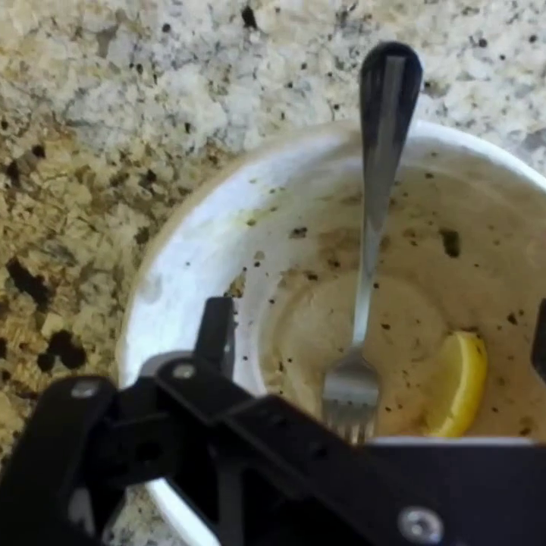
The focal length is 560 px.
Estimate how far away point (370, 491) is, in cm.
7.3
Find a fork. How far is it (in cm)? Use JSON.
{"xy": [392, 67], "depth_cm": 18.6}
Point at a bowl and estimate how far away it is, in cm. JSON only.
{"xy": [490, 245], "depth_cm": 24.3}
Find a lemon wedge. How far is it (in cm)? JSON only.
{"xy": [456, 384], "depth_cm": 25.2}
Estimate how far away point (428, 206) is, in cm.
24.3
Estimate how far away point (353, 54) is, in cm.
26.5
